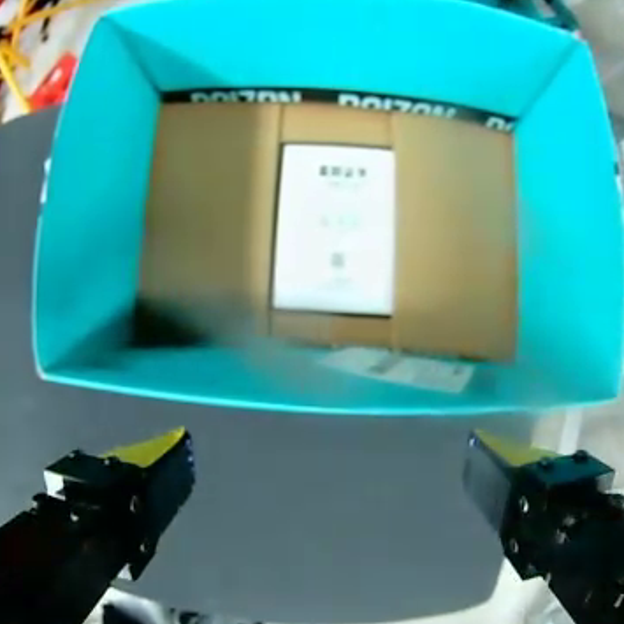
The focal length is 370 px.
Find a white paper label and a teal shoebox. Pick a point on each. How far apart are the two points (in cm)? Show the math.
White paper label: pixel (334, 225), depth ≈ 34.8 cm
Teal shoebox: pixel (87, 208), depth ≈ 24.0 cm
Difference in the image plane ≈ 19.5 cm
Depth difference = 34.8 - 24.0 = 10.8 cm
Distance = √(difference in the image plane² + depth difference²) = √(19.5² + 10.8²) = 22.3 cm
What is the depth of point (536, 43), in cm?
20.8
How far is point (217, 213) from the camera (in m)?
0.346
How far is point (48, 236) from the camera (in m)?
0.197
